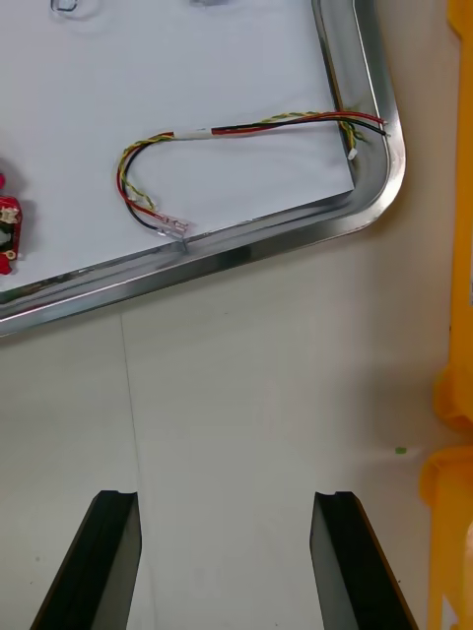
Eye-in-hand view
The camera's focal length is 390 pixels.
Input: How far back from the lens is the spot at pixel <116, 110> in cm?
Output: 24.1
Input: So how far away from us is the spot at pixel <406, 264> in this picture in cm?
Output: 25.8
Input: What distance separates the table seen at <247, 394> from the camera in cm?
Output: 27.2
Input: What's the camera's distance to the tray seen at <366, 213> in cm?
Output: 22.5
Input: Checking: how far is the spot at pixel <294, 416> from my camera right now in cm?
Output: 27.3
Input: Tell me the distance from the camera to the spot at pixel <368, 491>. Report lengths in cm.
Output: 28.5
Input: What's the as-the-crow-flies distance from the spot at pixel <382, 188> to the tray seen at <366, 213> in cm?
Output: 1.8
